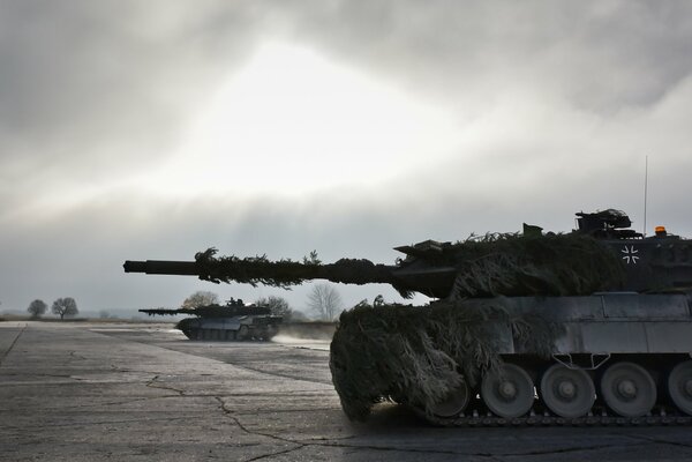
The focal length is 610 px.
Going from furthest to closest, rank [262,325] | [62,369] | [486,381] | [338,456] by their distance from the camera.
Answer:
[262,325] → [62,369] → [486,381] → [338,456]

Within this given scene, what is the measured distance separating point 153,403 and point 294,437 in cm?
398

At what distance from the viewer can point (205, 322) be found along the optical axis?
3944 centimetres

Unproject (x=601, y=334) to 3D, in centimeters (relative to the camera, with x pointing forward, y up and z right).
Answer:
(833, -141, 349)

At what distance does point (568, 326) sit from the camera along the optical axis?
8.38 metres

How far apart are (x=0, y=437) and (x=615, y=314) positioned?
26.5 feet

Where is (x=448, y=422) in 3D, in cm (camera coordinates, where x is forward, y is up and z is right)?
(810, -254, 136)

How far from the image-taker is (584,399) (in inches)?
331

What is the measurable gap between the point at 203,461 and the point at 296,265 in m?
3.86

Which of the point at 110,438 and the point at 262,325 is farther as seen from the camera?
the point at 262,325

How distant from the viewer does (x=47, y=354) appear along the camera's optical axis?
23.0 meters

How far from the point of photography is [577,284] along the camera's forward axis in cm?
852

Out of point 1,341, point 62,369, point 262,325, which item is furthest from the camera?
point 262,325

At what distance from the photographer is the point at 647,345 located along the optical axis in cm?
831

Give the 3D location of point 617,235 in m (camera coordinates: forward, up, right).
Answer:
(9.73, -0.06, 4.34)

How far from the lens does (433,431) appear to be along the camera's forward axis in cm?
794

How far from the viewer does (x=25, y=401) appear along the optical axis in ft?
34.7

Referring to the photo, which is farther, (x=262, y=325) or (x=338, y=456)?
(x=262, y=325)

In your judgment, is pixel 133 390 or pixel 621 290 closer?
pixel 621 290

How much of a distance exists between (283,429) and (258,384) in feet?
18.9

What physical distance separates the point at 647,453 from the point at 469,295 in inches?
125

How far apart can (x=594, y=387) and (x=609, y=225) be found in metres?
2.76

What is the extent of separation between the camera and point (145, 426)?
8.09 metres
